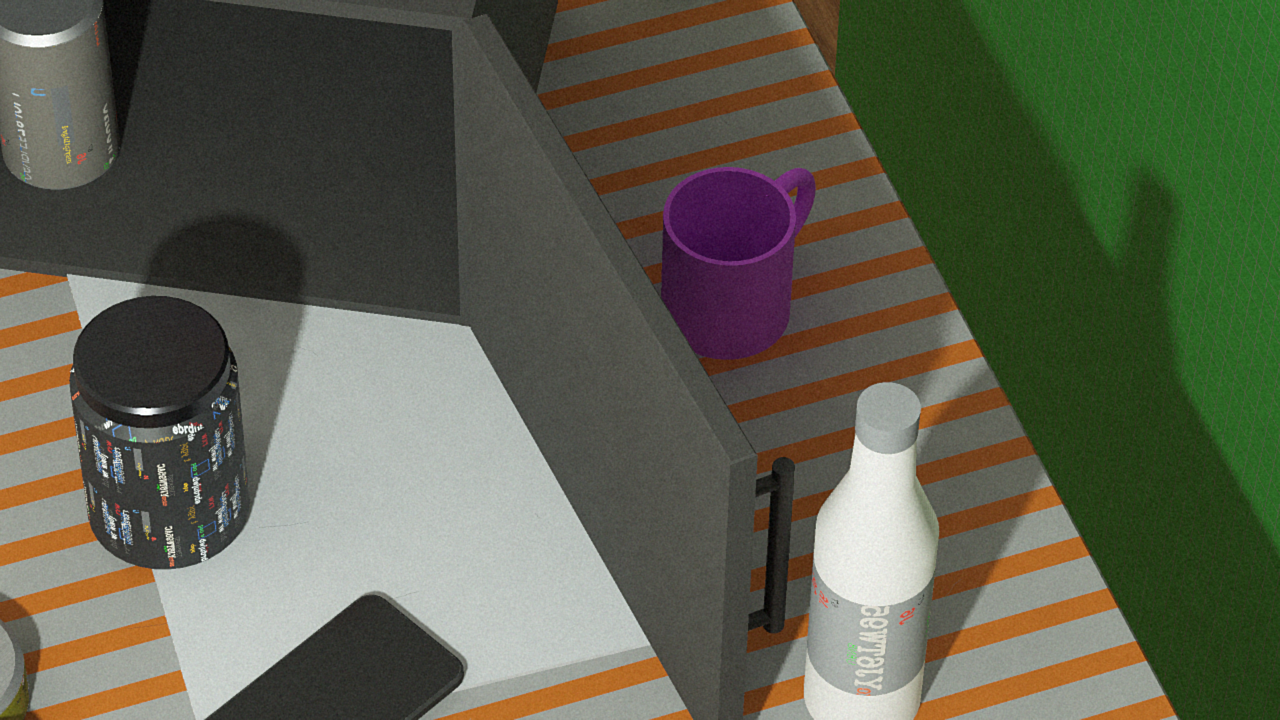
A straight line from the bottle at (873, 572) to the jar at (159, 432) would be 0.37 metres long.
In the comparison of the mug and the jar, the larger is the jar.
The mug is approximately 0.07 metres in width.
